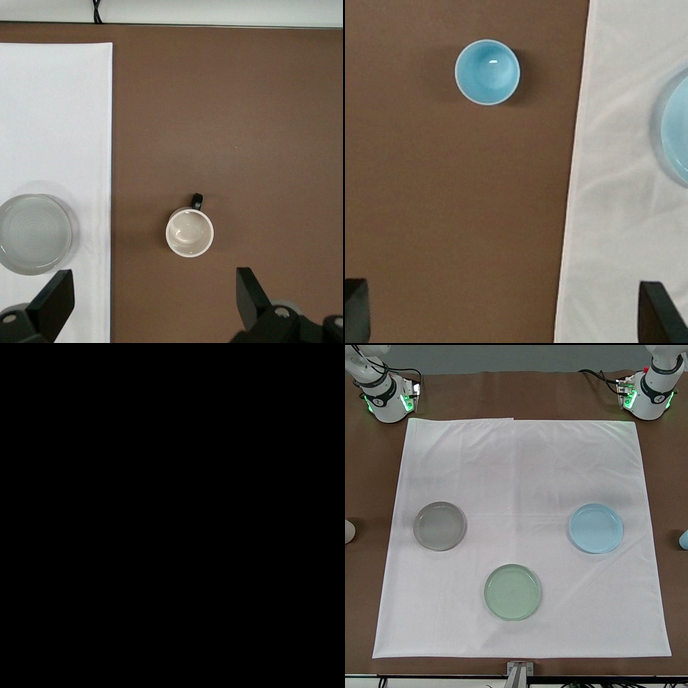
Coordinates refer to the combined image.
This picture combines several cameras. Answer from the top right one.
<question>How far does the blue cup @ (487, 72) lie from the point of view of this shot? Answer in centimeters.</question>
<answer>61.5</answer>
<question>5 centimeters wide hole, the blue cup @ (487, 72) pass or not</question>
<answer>no</answer>
